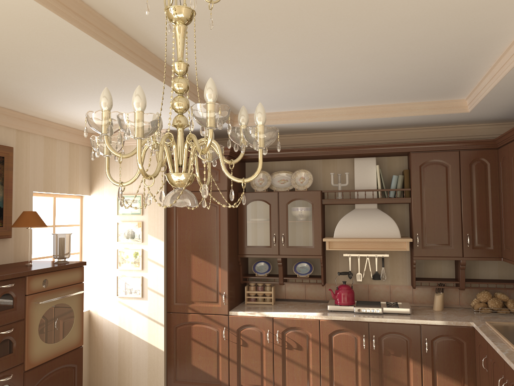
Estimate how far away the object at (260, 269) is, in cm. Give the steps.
Edges: (252, 268), (271, 268)
True span ~ 19.2 cm
Apparent span = 271 - 252 = 19 px
Focal length ~ 450 px
Distance = focal length * true span / apparent span = 450 * 19.2 / 19 = 454.7 cm
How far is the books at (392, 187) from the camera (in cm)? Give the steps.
Edges: (396, 174), (391, 197)
True span ~ 21.8 cm
Apparent span = sqrt((396 - 391)**2 + (197 - 174)**2) = 24 px
Distance = focal length * true span / apparent span = 450 * 21.8 / 24 = 408.8 cm
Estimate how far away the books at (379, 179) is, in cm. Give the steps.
Edges: (377, 164), (380, 197)
True span ~ 31.2 cm
Apparent span = sqrt((380 - 377)**2 + (197 - 164)**2) = 33 px
Distance = focal length * true span / apparent span = 450 * 31.2 / 33 = 425.5 cm
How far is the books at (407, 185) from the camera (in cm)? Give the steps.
Edges: (405, 169), (407, 197)
True span ~ 26.2 cm
Apparent span = sqrt((407 - 405)**2 + (197 - 169)**2) = 28 px
Distance = focal length * true span / apparent span = 450 * 26.2 / 28 = 421.1 cm
